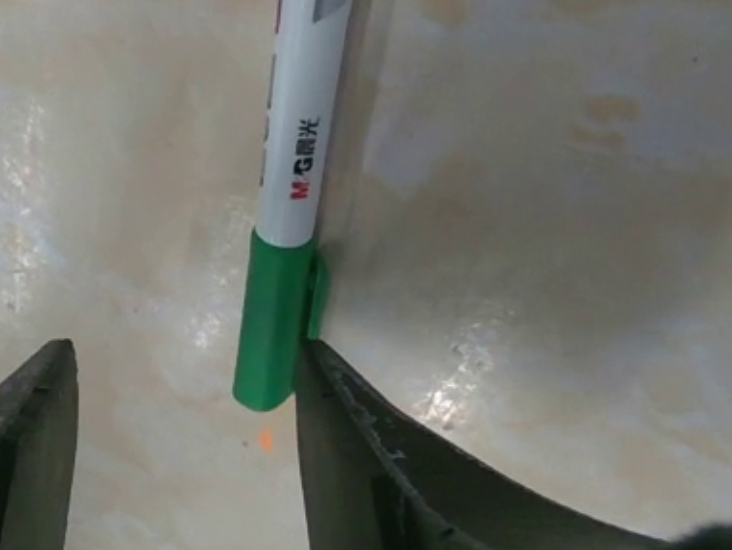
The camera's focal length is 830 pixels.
depth check: point (47, 389) vs point (377, 343), which is farther -> My answer is point (377, 343).
depth check: point (366, 170) vs point (195, 249), which is farther -> My answer is point (195, 249).
Checking: how far is point (585, 324) from my camera right now (millimeters)? -> Roughly 145 millimetres.
Range to point (358, 283) (millimeters)? -> Maybe 155 millimetres.
Point (47, 389) is how far from point (377, 343) (millimeters)? -> My estimate is 71 millimetres.
I want to know how far point (127, 172) is from the camera. (in millimeters) -> 156 millimetres.
How far would I have to move to get from point (358, 283) to point (366, 170) in a straight line (millimeters)? -> My estimate is 24 millimetres.
